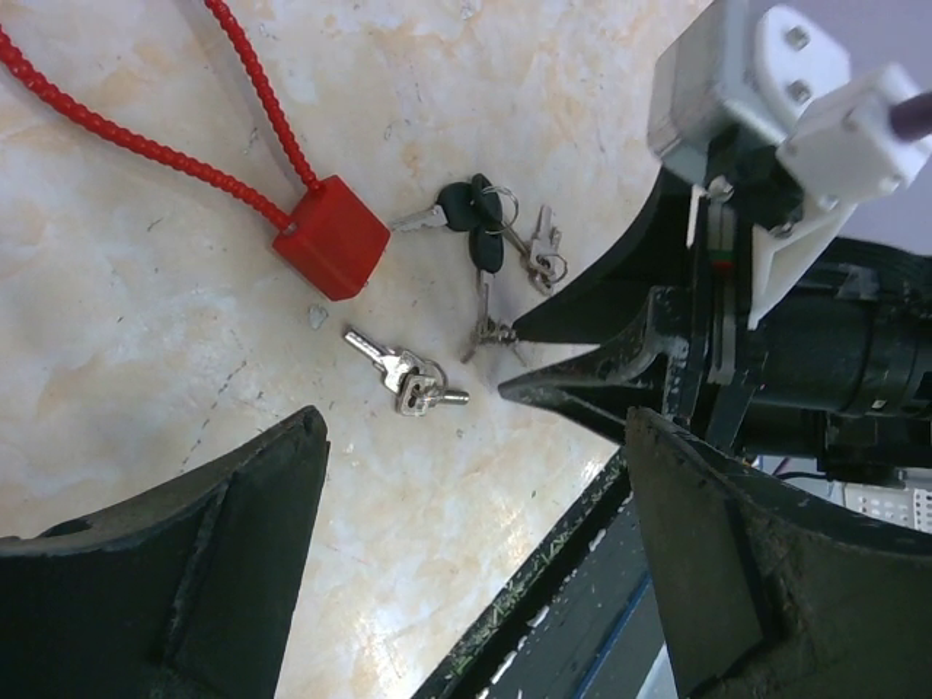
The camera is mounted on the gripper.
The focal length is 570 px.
will need to grip the red tag, how wide is it 3.3cm or so.
If I'm looking through this camera, how far away is the red tag? The depth is 19.8cm.
